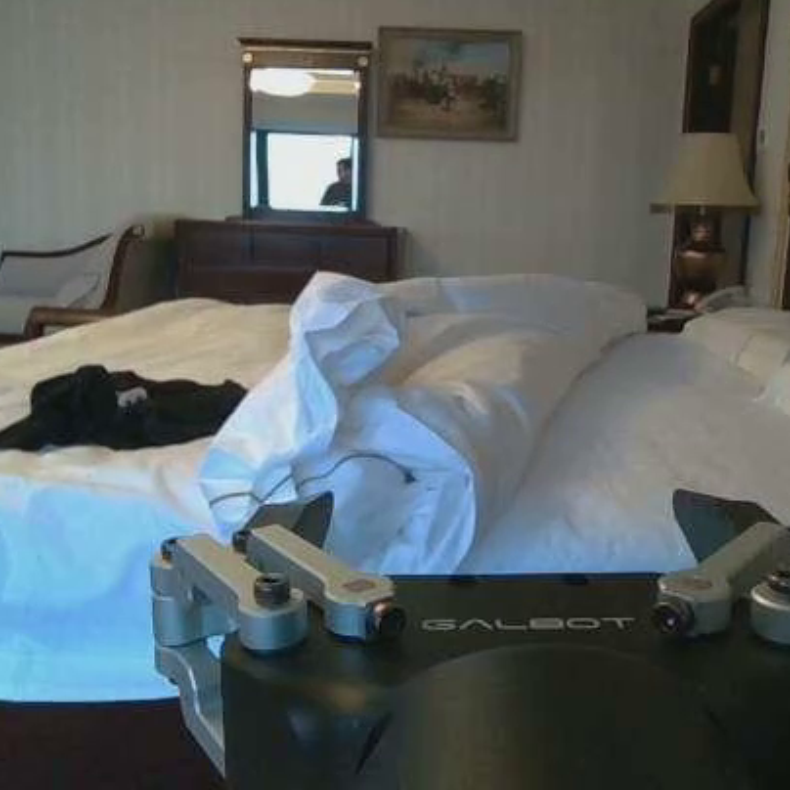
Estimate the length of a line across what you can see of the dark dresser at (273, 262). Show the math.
Actual span ≈ 115.3 cm
Edges: (178, 260), (399, 265)
Apparent span = √((399 - 178)² + (265 - 260)²) = 221 px
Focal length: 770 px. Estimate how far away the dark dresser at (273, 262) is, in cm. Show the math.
Distance = focal length · actual span / apparent span = 770 · 115.3 / 221 = 401.7 cm
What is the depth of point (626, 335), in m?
2.39
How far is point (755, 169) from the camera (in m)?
3.21
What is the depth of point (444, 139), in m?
4.38
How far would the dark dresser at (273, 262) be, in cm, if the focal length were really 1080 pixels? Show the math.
Distance = focal length · actual span / apparent span = 1080 · 115.3 / 221 = 563.5 cm
